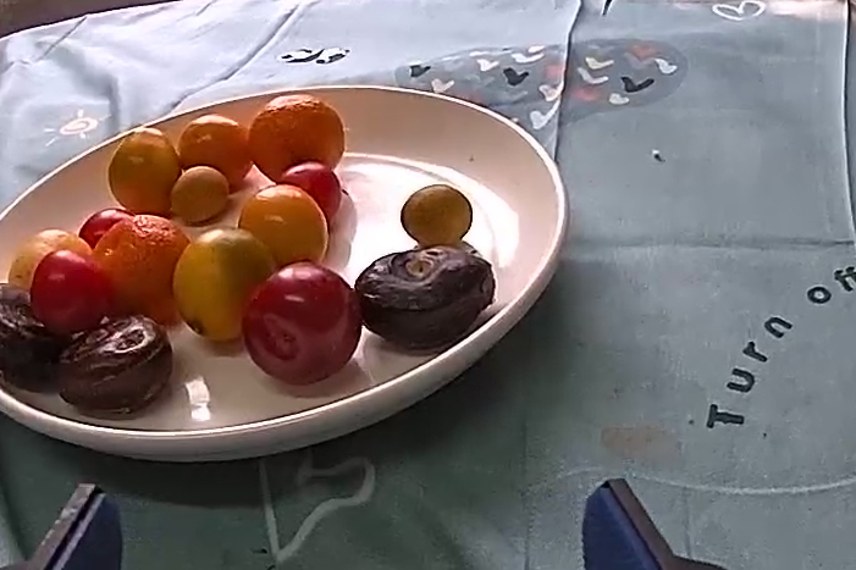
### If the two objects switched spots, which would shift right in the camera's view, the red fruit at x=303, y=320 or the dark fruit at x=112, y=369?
The dark fruit

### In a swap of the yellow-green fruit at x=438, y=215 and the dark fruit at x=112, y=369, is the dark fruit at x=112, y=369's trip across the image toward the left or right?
Right

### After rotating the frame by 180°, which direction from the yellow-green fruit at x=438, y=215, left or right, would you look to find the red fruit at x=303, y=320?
Right

